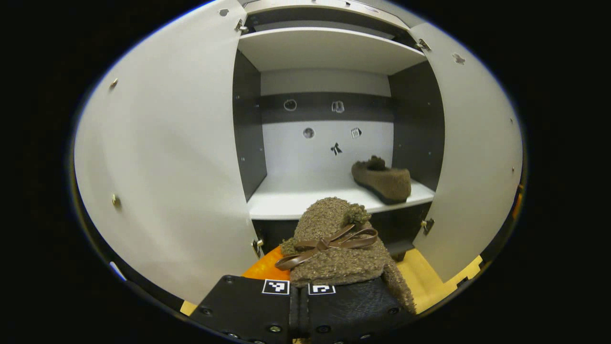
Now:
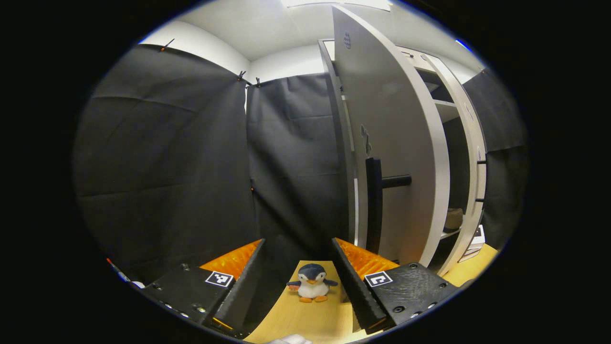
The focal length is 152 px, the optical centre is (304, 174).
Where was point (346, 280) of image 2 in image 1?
on the gripper
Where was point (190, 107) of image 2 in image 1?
out of view
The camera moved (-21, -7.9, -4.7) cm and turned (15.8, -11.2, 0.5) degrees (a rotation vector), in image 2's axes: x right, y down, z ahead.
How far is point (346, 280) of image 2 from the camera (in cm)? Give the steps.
Match in image 1: it moves with the camera, so can't triangulate
Depth ~ 8.3 cm
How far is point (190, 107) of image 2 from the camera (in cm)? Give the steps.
Match in image 1: out of view, so can't triangulate
Depth ~ 47.2 cm
